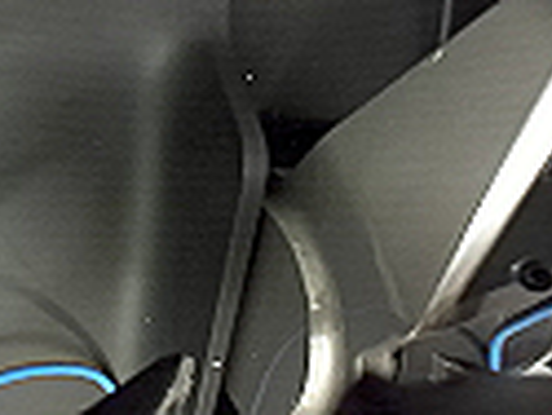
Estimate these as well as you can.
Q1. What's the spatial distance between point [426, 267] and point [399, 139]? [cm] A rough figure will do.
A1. 4

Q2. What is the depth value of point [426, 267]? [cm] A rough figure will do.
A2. 13

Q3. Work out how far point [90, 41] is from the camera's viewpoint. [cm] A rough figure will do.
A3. 15

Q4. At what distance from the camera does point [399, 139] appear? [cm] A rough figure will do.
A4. 14

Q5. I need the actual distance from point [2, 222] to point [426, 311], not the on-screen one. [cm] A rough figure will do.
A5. 16

